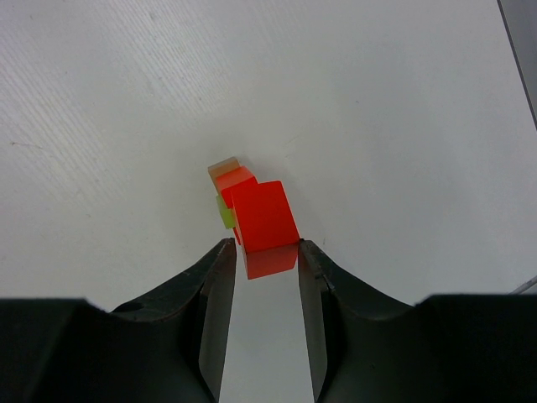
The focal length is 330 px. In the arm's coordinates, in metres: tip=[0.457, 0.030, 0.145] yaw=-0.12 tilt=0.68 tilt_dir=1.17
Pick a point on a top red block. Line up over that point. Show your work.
Top red block: pixel (264, 213)
Going straight down, the gripper lands at: (265, 246)
Gap right in the image ~ 0.001 m
Gap up in the image ~ 0.014 m
Image right, in the arm's axes = (cos(yaw), sin(yaw)) = (cos(-0.12), sin(-0.12)) = (0.993, -0.120)
Image up, in the arm's axes = (-sin(yaw), cos(yaw)) = (0.120, 0.993)
Move = gap right * image right + gap up * image up = 0.001 * (0.993, -0.120) + 0.014 * (0.120, 0.993) = (0.003, 0.014) m
Goal = tip + move = (0.457, 0.030) + (0.003, 0.014) = (0.460, 0.044) m
Distance to move = sqrt(0.003**2 + 0.014**2) = 0.014 m
Lined up to begin with (within 0.02 m)? 0.014 < 0.02, so yes
